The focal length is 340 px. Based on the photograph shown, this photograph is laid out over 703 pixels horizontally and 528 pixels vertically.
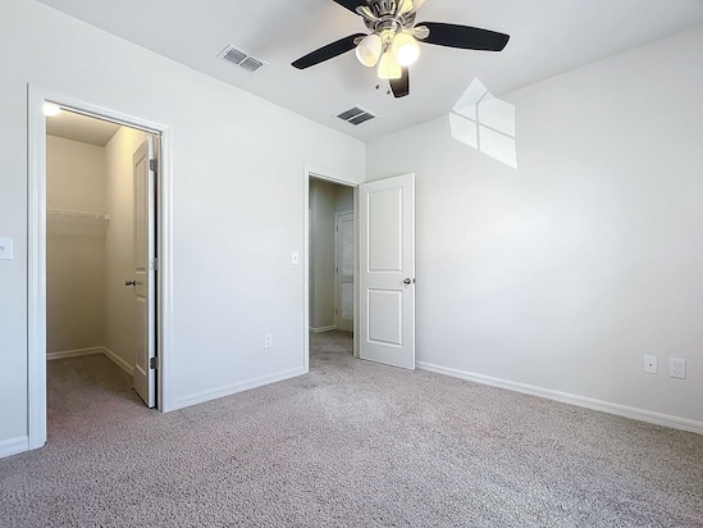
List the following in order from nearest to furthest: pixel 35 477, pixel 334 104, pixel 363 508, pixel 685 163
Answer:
pixel 363 508
pixel 35 477
pixel 685 163
pixel 334 104

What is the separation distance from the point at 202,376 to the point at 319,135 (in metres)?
2.52

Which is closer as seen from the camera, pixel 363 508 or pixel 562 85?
pixel 363 508

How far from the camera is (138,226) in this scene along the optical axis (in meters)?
2.91

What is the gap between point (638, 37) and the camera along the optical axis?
2157mm

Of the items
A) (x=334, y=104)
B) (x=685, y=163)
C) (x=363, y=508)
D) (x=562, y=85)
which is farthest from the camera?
(x=334, y=104)

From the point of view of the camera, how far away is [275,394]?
2824mm

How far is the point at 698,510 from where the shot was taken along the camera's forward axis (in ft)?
4.39

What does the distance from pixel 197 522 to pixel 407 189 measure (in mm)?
3059

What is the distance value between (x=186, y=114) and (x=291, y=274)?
153cm

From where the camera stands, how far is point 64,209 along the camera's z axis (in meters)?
4.22

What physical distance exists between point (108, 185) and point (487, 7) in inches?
172

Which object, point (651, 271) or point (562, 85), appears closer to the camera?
point (651, 271)

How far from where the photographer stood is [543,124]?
8.81 feet

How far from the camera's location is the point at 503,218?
2.91 meters

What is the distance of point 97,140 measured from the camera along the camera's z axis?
4241 mm

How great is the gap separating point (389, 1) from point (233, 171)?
5.83 ft

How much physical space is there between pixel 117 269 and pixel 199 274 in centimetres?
188

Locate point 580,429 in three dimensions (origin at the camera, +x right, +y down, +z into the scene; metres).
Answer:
(1.48, 1.07, 2.08)

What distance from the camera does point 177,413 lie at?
2.47 metres

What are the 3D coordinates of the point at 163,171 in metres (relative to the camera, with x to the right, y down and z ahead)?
(-1.35, -0.67, 2.56)

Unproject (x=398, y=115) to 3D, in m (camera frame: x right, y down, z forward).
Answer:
(0.48, -1.45, 3.36)
